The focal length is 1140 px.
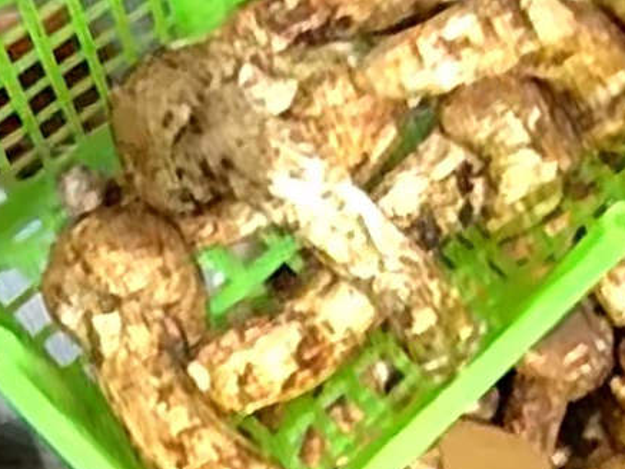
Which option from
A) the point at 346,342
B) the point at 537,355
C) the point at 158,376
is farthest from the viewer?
the point at 537,355

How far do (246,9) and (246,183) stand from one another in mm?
104

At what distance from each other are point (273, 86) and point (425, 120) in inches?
2.80

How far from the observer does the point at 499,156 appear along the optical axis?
418 mm

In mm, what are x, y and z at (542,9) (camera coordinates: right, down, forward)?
(83, -82, 416)

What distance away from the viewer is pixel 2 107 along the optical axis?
1.402 ft

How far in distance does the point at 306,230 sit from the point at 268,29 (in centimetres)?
10.7

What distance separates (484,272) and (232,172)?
0.387 ft

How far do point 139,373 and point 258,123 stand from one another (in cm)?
9.8

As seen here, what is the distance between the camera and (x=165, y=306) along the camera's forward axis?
39.1cm

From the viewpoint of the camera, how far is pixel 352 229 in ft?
1.301

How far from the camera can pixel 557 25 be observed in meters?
0.416

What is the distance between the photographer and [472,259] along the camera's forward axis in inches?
17.98

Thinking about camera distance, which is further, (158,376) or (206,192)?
(206,192)

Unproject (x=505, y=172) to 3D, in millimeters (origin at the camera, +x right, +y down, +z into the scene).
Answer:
(71, -23, 421)

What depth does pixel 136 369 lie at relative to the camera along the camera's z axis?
381mm

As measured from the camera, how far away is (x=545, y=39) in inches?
16.28

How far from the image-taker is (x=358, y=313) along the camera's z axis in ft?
1.375

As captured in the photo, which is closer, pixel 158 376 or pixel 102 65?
pixel 158 376

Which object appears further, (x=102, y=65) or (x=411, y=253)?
(x=102, y=65)

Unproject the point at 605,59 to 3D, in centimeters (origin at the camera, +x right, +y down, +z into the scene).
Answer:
(10.9, -6.5, 42.9)

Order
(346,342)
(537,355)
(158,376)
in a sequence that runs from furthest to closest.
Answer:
(537,355) > (346,342) > (158,376)

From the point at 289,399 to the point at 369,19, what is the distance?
0.162m
